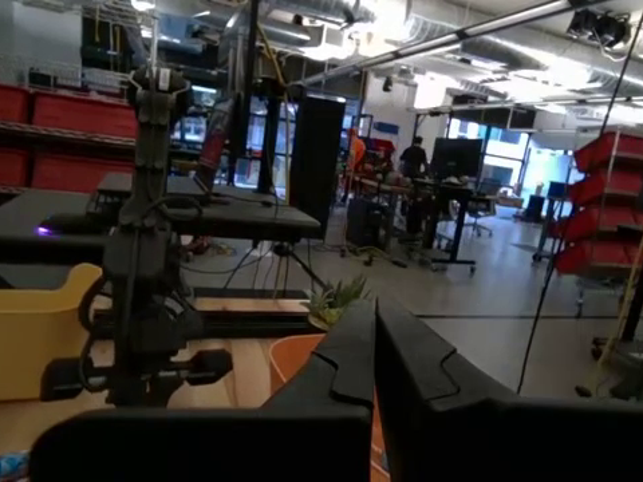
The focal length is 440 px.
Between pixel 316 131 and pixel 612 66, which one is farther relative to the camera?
pixel 612 66

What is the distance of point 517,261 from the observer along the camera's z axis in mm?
5278

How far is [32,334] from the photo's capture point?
0.472 metres

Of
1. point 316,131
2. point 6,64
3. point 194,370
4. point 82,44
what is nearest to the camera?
point 194,370

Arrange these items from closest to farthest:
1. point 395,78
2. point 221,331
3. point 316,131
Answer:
1. point 221,331
2. point 316,131
3. point 395,78

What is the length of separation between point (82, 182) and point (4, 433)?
7.284 ft

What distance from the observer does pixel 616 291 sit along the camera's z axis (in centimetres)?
391.0

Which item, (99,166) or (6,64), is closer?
(99,166)

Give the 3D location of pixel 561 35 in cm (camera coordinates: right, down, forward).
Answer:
(277.1, -236.9, 501.1)

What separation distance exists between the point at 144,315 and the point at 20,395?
8.14 inches

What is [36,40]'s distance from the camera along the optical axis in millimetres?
4163

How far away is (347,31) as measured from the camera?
5.309 m

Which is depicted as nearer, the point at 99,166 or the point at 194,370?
the point at 194,370

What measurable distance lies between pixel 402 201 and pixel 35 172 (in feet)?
12.689

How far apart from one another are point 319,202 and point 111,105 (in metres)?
1.700

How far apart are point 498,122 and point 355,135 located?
1909 mm

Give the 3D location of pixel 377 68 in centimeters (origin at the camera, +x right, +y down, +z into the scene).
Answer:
(71.1, -220.1, 559.3)

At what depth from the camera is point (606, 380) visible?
259.0cm

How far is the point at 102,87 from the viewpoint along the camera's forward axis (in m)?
4.464

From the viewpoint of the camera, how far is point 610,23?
4.804m

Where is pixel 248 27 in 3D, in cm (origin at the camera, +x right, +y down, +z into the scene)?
(-18.2, -53.0, 108.3)

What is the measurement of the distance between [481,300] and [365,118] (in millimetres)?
2884

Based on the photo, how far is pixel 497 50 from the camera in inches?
204.40
